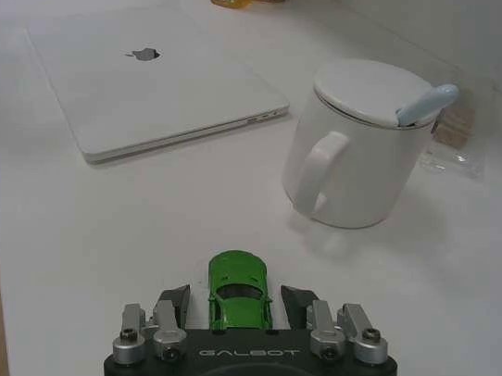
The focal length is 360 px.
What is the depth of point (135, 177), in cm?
29.0
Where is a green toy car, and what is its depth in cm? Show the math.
Location: (238, 297)
Edge pixels: (210, 290), (267, 289)
Size in the image = sqrt((267 - 210)^2 + (290 - 289)^2) = 57 px
Physical size ≈ 3.3 cm
Depth = focal length * physical size / size in the image = 360 * 3.3 / 57 = 20.8 cm
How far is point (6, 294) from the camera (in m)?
0.21
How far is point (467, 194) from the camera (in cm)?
30.6
